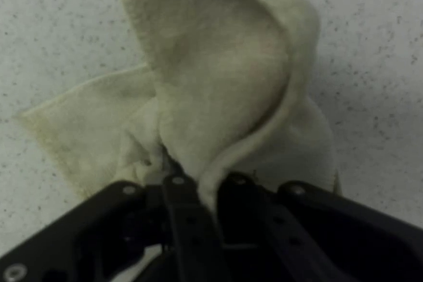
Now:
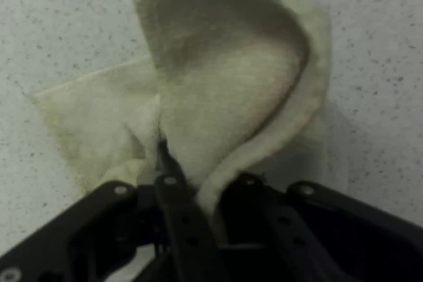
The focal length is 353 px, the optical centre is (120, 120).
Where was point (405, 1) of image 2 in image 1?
out of view
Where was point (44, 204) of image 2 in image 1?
hidden
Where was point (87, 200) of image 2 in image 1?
on the gripper
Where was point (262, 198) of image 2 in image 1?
on the gripper
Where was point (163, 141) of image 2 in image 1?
moved
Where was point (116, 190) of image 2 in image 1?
on the gripper
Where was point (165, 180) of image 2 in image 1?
on the gripper
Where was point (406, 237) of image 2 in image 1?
on the gripper
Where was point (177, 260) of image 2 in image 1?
on the gripper
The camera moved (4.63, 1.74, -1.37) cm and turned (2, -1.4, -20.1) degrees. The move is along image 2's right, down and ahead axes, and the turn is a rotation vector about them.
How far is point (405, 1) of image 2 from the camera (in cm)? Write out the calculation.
In image 1: out of view, so can't triangulate
Depth ≈ 14.8 cm
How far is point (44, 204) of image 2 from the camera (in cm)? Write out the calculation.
In image 1: hidden, so can't triangulate
Depth ≈ 21.9 cm
